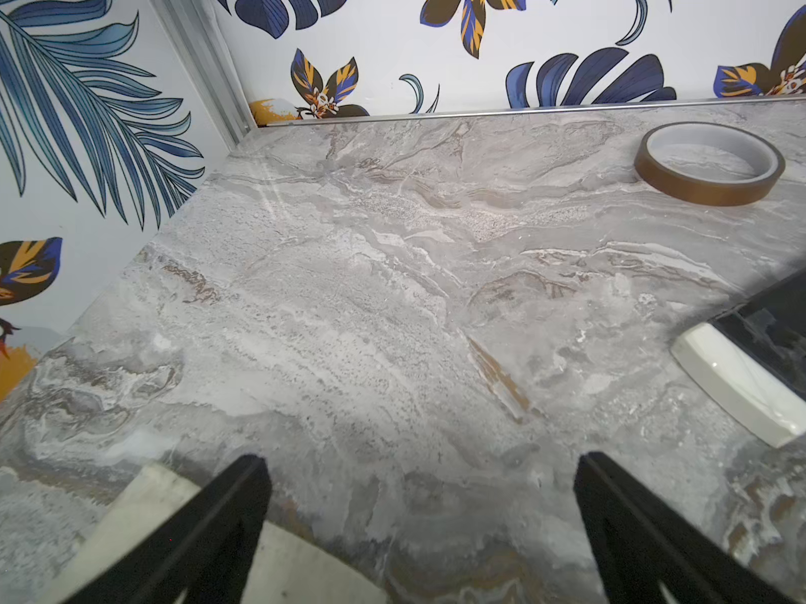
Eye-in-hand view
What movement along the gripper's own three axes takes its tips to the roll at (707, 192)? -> 8.2 inches right, 1.4 inches up and 7.3 inches forward to get there.
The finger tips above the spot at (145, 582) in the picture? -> Yes.
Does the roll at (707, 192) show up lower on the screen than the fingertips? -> No.
